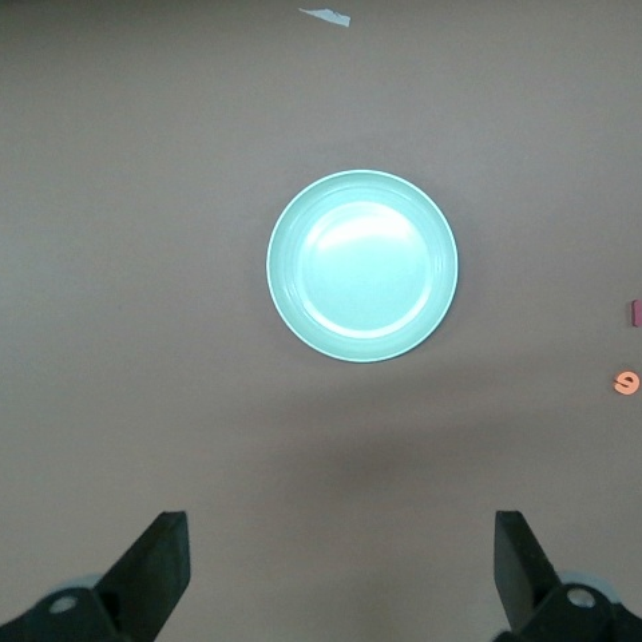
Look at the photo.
Operator: how far is the plate at [361, 248] away from the gripper tips
Report lengths in centimetres. A rough figure will do.
Robot: 41
